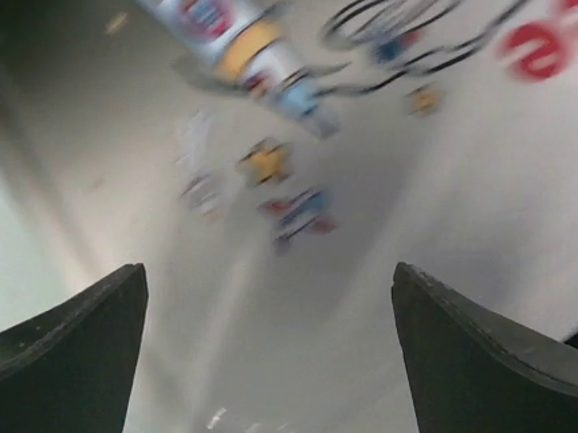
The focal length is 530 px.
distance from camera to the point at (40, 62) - 8.4 inches
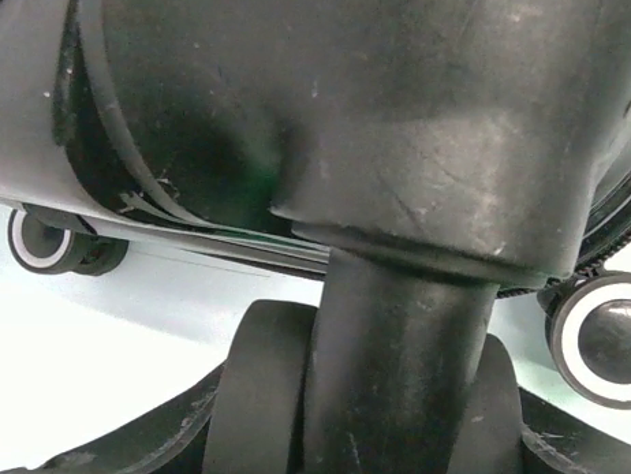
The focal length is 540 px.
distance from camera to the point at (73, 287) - 15.1 inches
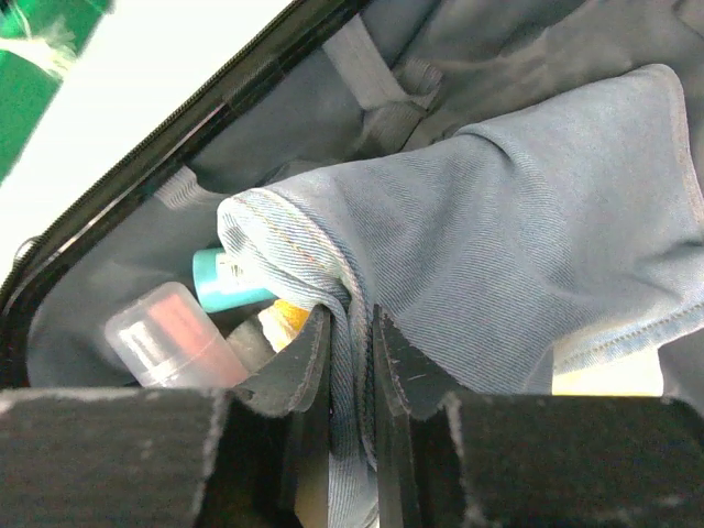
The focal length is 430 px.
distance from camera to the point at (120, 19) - 12.8 inches
